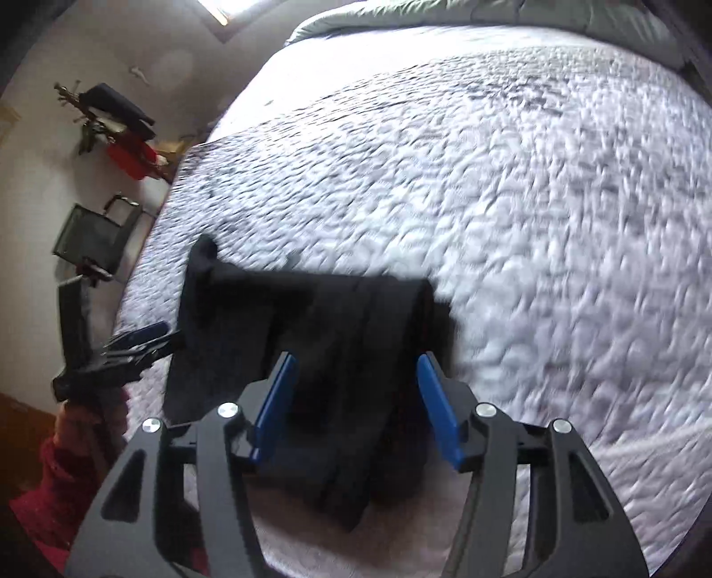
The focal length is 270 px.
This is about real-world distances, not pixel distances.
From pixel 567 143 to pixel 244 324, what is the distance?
0.366 metres

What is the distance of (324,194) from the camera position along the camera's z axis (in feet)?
1.018

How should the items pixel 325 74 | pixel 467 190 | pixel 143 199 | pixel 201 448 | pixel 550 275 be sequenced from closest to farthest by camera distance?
pixel 201 448
pixel 550 275
pixel 467 190
pixel 325 74
pixel 143 199

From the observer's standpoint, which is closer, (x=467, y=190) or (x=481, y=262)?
(x=481, y=262)

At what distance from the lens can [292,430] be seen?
168 mm

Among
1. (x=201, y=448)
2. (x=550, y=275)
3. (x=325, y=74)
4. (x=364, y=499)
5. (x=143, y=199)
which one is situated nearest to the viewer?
(x=201, y=448)

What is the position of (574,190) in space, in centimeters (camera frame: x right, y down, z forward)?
(18.8, -8.8, 17.0)

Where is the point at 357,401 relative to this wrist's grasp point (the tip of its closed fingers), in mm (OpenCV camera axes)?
(-1, 32, 32)

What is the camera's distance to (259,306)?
0.224 meters

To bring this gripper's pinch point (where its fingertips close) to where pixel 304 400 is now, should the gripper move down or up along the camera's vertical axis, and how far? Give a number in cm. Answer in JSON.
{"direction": "down", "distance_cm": 3.7}

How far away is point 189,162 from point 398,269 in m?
0.811

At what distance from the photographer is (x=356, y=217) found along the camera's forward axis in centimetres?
27.1

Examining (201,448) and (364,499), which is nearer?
(201,448)

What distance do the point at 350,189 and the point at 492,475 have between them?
0.293m

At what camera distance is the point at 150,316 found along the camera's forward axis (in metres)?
0.413

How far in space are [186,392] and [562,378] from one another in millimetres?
343

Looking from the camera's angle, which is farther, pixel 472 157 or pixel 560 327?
pixel 472 157

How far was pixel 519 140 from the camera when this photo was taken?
0.215 meters

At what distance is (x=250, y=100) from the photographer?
777mm

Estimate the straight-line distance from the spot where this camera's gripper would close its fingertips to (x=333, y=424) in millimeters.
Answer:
61

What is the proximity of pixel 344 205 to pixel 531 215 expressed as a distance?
0.619 ft

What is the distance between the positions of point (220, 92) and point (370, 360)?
2566 mm

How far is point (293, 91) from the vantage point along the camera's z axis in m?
0.615

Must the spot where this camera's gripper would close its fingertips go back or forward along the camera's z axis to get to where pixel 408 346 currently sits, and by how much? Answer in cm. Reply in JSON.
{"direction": "forward", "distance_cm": 3.1}

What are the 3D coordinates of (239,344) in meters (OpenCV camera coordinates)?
(-0.107, 0.047, 0.227)

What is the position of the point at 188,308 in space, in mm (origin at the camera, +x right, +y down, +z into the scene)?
(-190, 18, 263)

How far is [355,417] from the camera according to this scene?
0.519 ft
